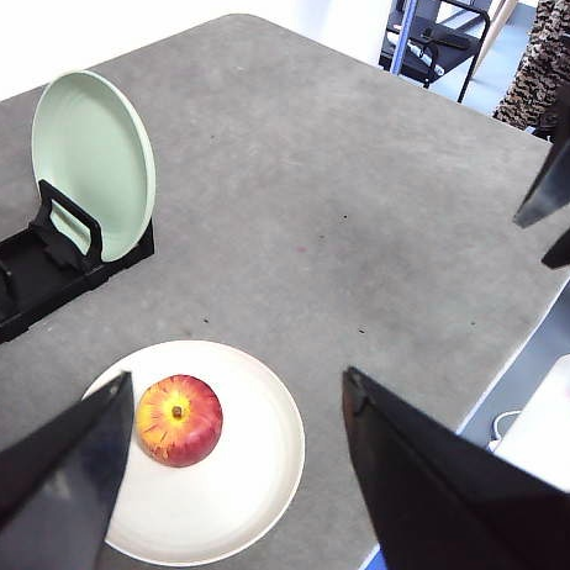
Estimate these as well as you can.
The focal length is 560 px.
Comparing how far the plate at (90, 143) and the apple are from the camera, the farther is the plate.
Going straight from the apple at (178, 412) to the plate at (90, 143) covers 315 mm.
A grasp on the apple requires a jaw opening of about 74 mm.
